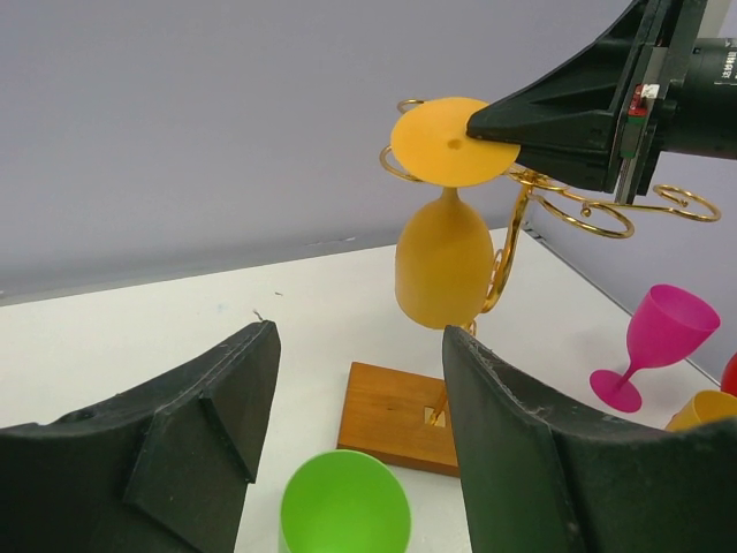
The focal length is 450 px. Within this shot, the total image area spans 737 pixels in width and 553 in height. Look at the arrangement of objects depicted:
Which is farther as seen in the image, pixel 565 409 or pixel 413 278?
pixel 413 278

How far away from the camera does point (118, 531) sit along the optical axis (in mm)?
63

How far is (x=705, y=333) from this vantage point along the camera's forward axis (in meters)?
0.520

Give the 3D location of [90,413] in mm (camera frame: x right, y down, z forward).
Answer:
(-47, 22, 75)

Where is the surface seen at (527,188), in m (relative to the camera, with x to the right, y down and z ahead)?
(0.098, -0.059, 0.285)

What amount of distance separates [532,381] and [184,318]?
57.1 centimetres

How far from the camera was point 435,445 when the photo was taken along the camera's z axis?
1.612 ft

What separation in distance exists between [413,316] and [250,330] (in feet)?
0.821

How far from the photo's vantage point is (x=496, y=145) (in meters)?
0.256

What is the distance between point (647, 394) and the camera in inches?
25.64

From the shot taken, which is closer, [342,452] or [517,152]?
[517,152]

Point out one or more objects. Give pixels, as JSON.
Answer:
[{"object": "pink glass", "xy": [656, 340]}]

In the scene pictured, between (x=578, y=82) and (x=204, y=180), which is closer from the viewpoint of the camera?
(x=578, y=82)

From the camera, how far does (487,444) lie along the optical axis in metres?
0.087

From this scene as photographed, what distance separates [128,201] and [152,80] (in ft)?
0.527

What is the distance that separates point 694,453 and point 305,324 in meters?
0.603

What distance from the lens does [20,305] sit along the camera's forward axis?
1.825 feet

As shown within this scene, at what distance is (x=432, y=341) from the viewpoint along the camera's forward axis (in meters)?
0.650
